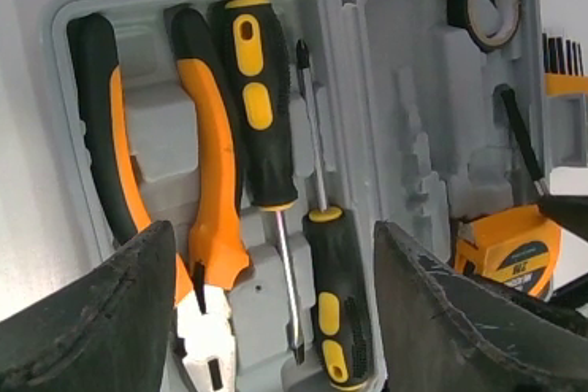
**Question:** Suppose the photo is turned upside down. Does the pliers seen at (205,346) end up nearer the top than the tape measure seen at (484,2)?
**Answer:** Yes

**Question:** Suppose I rotate this shot 90° clockwise to make it portrait. Will the pliers seen at (205,346) sit higher or lower in the frame than the tape measure seen at (484,2)?
**Answer:** Higher

**Question:** Switching this landscape shot to portrait by rotating it 90 degrees to the right, is the pliers seen at (205,346) above or below the tape measure seen at (484,2)?
**Answer:** Above

